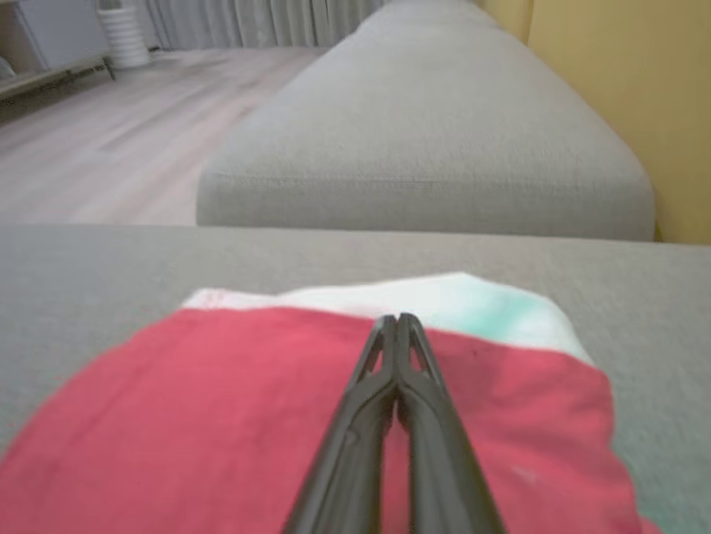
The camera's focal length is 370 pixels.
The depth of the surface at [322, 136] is 452mm.
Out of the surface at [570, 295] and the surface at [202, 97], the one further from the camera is the surface at [202, 97].
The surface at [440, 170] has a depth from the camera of 398mm.
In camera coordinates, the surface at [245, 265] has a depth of 222mm.
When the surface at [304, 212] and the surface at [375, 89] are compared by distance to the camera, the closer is the surface at [304, 212].
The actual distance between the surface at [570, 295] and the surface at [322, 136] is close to 354mm.
